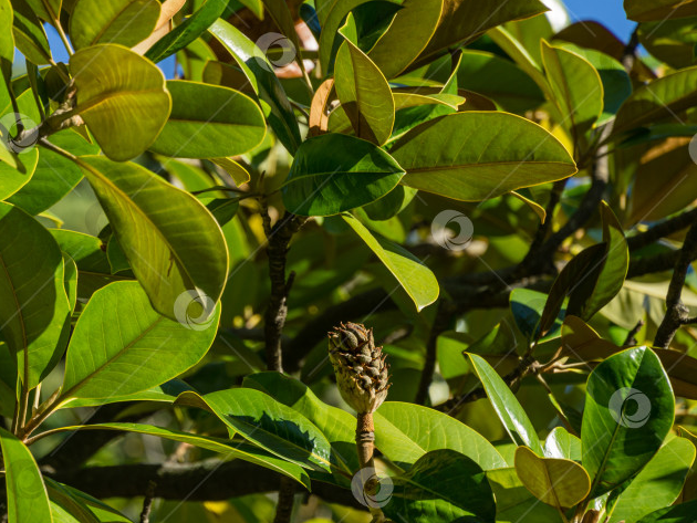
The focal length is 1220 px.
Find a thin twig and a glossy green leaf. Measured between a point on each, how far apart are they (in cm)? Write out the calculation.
Thin twig: pixel (276, 330), depth: about 103.6 cm
Glossy green leaf: pixel (209, 446), depth: about 80.2 cm
Gap across the image: about 7.6 cm
Depth gap = 103.6 - 80.2 = 23.4 cm
Total distance = sqrt(gap across the image^2 + depth gap^2) = sqrt(7.6^2 + 23.4^2) = 24.6 cm
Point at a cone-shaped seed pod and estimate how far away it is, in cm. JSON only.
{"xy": [359, 367], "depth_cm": 82.4}
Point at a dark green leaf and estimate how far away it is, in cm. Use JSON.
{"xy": [16, 279], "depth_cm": 81.0}
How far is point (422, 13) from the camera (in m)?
0.89
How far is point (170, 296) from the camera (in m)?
0.76
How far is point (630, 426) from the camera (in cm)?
81.9
